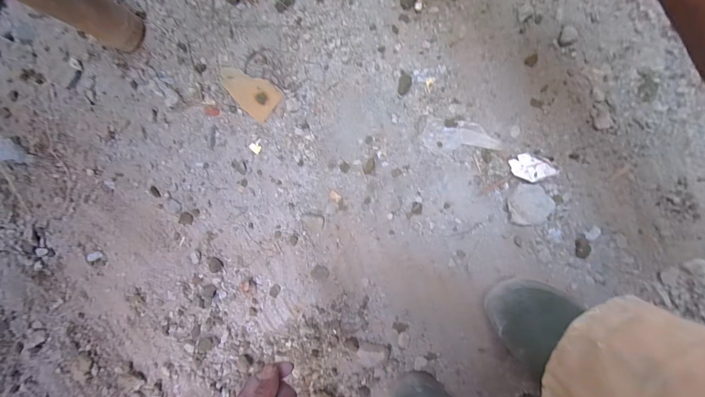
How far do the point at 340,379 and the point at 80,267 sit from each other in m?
0.48

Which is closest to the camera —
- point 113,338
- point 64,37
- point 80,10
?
point 80,10

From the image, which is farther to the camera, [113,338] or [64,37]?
[113,338]

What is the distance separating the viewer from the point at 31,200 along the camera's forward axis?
532mm

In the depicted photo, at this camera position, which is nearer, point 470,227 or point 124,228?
point 470,227

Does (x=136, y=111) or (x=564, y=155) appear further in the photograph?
(x=136, y=111)

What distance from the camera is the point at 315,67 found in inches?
19.17

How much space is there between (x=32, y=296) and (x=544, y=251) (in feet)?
2.76

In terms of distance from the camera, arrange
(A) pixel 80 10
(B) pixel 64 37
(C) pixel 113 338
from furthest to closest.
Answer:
(C) pixel 113 338
(B) pixel 64 37
(A) pixel 80 10

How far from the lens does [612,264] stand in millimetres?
435

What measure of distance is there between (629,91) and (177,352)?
30.92 inches

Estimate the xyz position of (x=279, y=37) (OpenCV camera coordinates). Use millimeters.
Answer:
(-110, -241, 487)

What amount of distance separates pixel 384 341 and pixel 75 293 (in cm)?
53.7

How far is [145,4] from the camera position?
49.9 cm

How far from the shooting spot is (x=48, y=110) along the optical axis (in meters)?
0.51

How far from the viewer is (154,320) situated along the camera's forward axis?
0.56 m

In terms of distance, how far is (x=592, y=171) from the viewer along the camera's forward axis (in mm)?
440

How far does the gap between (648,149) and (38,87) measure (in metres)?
0.89

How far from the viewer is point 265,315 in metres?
0.53

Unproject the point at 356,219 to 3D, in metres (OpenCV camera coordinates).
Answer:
(0.006, 0.033, 0.499)

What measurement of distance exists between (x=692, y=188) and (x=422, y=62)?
1.260ft

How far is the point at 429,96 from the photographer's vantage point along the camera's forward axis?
1.524ft

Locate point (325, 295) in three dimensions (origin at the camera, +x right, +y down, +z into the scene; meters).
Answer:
(-0.043, 0.153, 0.513)
